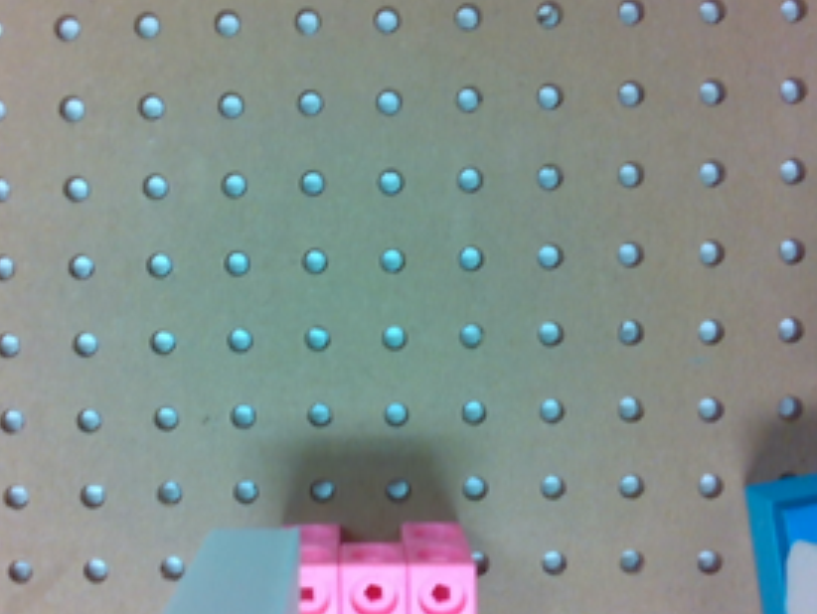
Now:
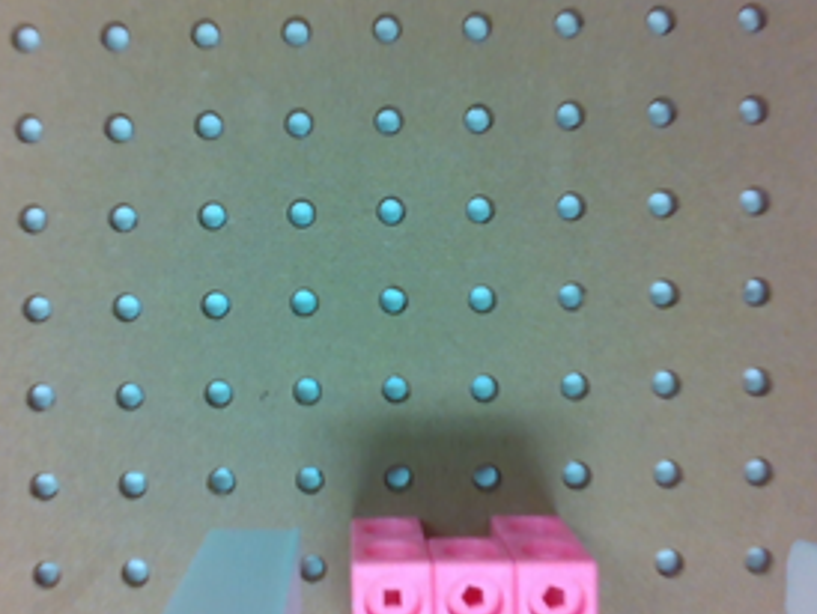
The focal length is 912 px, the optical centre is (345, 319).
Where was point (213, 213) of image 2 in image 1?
[160, 262]
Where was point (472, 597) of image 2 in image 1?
[373, 593]
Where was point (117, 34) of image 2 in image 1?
[74, 105]
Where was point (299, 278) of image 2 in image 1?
[236, 319]
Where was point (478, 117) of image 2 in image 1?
[391, 180]
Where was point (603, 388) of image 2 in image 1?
[498, 415]
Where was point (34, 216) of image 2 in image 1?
[3, 265]
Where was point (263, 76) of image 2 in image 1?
[203, 143]
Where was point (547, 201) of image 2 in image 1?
[450, 253]
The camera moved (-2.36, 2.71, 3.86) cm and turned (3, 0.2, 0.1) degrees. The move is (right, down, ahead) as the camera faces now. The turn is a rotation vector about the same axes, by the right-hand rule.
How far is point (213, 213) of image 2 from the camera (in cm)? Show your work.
Same point in image 1: (160, 262)
Lens distortion: small
With the camera's turn undone = (160, 262) rotated by (-3, -0.2, -0.1) degrees = (157, 310)
Parallax in y = 310 − 213 = 97 px
Pixels from centre = 310 − 319 = -9 px
Depth = (focal length × move down − pixels from centre × move ahead) / parallax = (912 × 2.71 − (-9) × 3.86) / 97 = (2471.52 − (-34.74)) / 97 = 2506.26 / 97 = 25.8 cm
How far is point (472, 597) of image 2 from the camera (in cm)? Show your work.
Same point in image 1: (373, 593)
Lens distortion: small
With the camera's turn undone = (373, 593) rotated by (-3, -0.2, -0.1) degrees = (371, 646)
Parallax in x = 371 − 472 = -101 px
Pixels from centre = 371 − 345 = 26 px
Depth = (focal length × move right − pixels from centre × move ahead) / parallax = (912 × (-2.36) − 26 × 3.86) / (-101) = (-2152.32 − 100.36) / (-101) = -2252.68 / (-101) = 22.3 cm
